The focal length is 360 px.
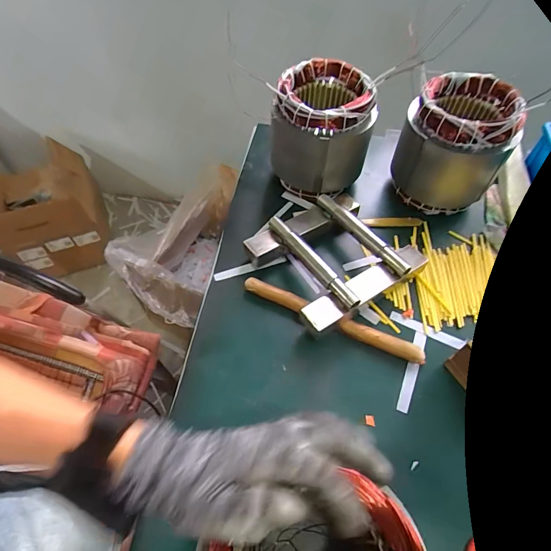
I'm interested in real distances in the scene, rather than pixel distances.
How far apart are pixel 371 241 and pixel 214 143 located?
2.980ft

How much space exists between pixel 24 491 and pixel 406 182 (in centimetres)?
64.1

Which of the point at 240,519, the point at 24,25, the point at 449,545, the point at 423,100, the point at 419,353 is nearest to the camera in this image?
the point at 240,519

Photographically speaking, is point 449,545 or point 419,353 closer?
point 449,545

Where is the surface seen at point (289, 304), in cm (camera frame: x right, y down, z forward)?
(1.9, 4.0, 49.1)

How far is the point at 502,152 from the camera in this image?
498 millimetres

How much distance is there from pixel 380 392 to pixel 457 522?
14.2cm

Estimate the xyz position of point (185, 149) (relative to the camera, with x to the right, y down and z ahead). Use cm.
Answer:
(-33.2, -46.4, 133.5)

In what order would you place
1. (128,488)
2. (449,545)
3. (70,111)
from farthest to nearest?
(70,111) → (449,545) → (128,488)

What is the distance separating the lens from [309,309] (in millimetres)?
460

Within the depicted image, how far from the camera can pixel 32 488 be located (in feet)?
1.24

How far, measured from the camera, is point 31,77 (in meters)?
1.28

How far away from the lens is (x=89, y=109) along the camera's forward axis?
1.32 meters

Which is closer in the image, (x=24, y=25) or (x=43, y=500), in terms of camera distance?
(x=43, y=500)

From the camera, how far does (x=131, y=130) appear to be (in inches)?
52.51

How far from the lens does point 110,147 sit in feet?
4.56

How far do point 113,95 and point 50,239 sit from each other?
56.0 cm

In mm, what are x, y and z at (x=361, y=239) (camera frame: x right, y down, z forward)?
(123, -51, 514)

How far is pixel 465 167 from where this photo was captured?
53.0 cm

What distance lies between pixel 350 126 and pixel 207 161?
889 millimetres

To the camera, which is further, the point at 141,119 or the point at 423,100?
the point at 141,119

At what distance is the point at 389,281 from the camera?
1.573 ft

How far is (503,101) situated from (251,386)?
53.5 cm
